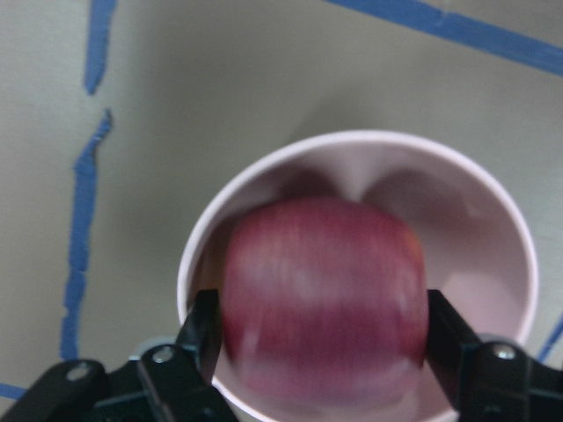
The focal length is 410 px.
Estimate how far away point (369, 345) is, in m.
0.126
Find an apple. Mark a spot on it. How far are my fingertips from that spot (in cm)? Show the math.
Where the fingertips would meet: at (318, 309), depth ≈ 15.9 cm
Apple: at (325, 303), depth ≈ 12.6 cm
Forward = object depth - fingertip depth = 12.6 - 15.9 = -3.3 cm
Right of the fingertips ≈ 0.0 cm
Down from the fingertips ≈ -1.0 cm
Straight-line distance = sqrt(forward^2 + right^2 + down^2) = sqrt((-3.3)^2 + 0.0^2 + (-1.0)^2) = 3.4 cm
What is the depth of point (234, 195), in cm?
15.1
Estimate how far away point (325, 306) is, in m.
0.126
